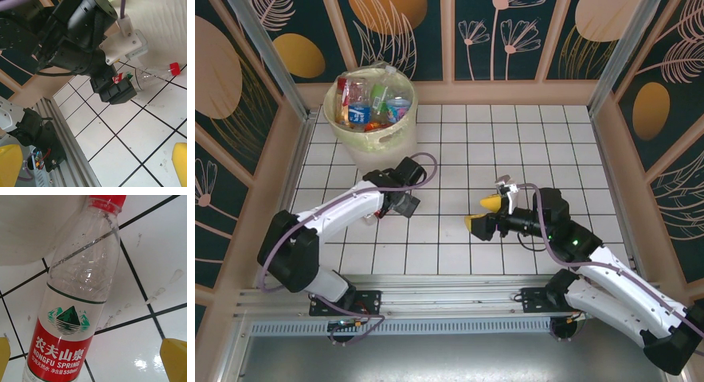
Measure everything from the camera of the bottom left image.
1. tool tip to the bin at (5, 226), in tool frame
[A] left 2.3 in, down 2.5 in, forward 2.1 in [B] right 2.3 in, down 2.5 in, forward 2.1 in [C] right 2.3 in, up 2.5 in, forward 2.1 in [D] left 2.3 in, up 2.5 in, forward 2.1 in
D
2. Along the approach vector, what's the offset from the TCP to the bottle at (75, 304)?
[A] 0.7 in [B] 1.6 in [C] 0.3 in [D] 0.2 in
B
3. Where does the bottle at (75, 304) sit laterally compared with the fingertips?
left 0.3 in
